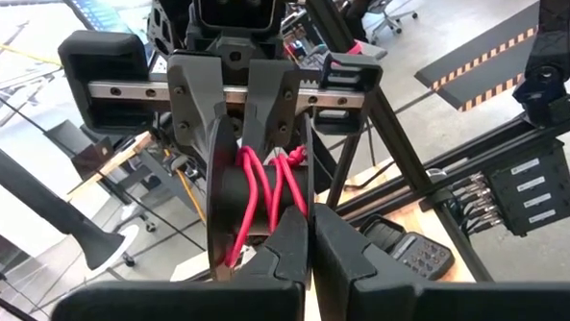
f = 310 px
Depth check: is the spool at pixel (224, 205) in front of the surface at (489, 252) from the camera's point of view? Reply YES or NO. YES
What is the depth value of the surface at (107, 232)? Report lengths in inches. 78.4 inches
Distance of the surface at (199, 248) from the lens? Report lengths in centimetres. 278.2 centimetres
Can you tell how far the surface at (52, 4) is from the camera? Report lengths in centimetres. 391.8 centimetres
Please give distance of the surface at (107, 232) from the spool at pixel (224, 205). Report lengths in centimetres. 223.7 centimetres
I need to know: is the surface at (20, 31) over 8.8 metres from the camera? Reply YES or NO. NO
